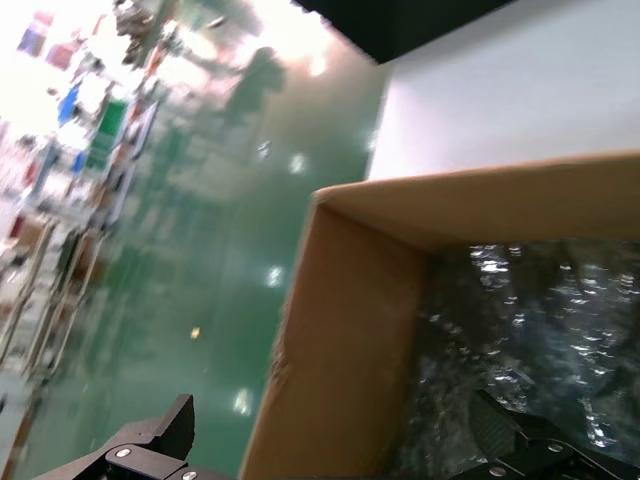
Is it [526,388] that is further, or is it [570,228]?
[526,388]

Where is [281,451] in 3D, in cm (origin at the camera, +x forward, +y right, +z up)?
(23.6, -2.2, -12.9)

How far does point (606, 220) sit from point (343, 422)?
7.79 inches

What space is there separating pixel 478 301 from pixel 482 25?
295 millimetres

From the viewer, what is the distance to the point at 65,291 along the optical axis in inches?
236.63

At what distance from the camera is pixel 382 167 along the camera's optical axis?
45.7cm

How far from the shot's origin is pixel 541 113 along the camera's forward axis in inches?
12.73

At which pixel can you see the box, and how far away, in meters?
(350,331), 0.270 meters

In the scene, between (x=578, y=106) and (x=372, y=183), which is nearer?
(x=372, y=183)

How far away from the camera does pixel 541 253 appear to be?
26.1 cm

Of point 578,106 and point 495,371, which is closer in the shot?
point 495,371

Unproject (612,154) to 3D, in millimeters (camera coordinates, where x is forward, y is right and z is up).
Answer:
(124, 95, 27)

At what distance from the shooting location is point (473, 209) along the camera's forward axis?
0.201 metres

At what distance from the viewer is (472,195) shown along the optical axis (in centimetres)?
18.3

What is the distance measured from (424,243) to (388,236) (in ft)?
0.094

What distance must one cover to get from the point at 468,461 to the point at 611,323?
0.119 meters

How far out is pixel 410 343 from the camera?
1.012ft

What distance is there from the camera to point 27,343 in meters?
5.807
